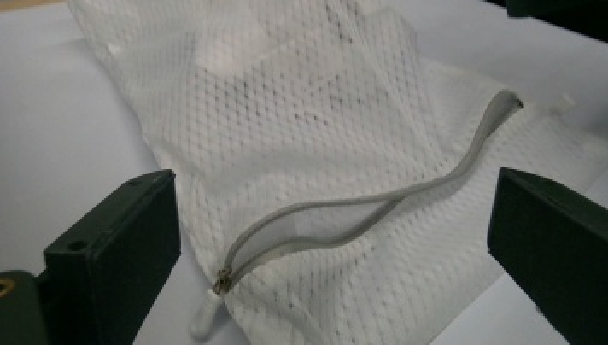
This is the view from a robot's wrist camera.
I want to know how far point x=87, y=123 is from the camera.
Approximately 239 millimetres.
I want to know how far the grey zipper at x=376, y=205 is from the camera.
Approximately 203 millimetres.
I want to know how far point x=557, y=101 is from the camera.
Approximately 301 millimetres.
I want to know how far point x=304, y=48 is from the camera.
Approximately 238 millimetres.
